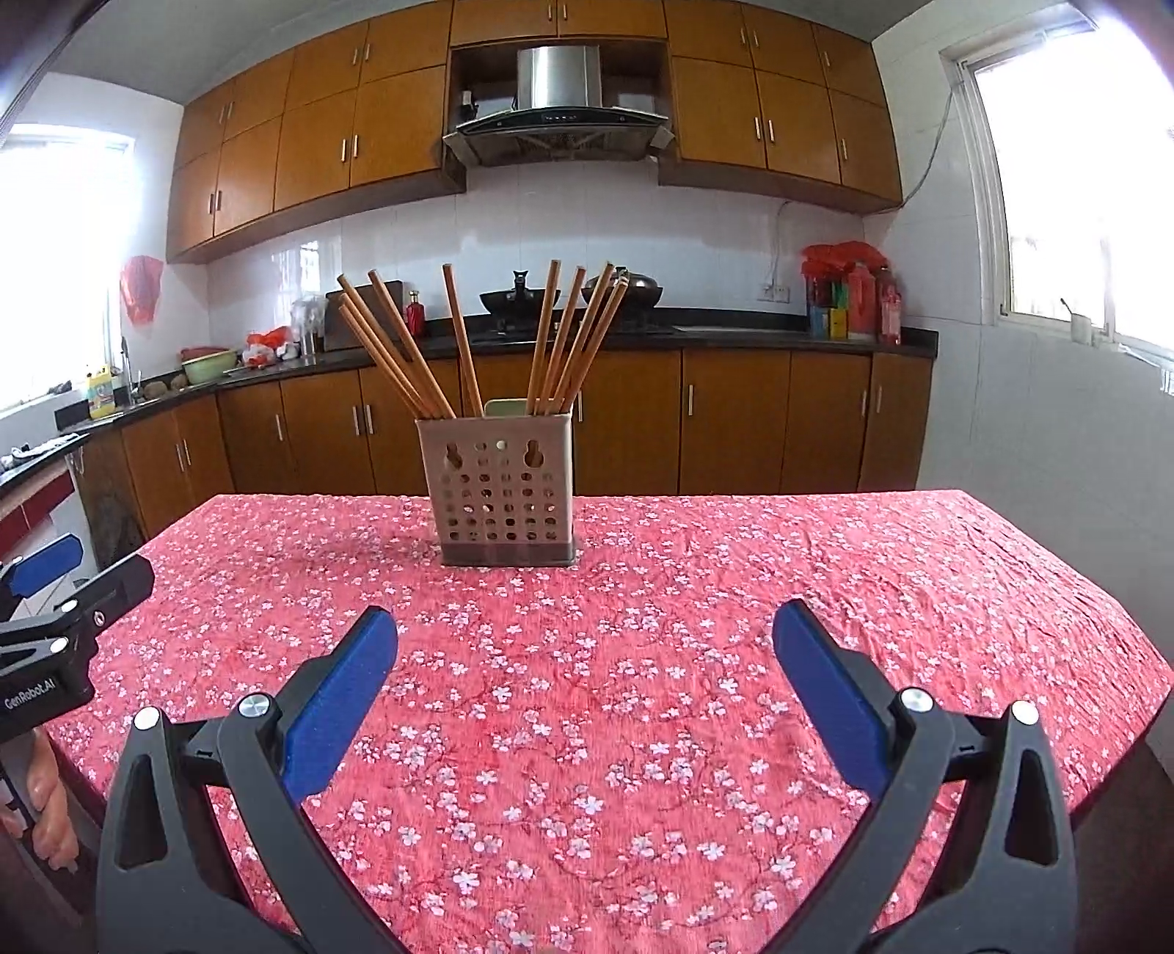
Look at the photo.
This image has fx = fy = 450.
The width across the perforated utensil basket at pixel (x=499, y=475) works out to 12.9 cm.
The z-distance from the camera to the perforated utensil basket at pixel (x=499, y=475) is 38.4 cm.
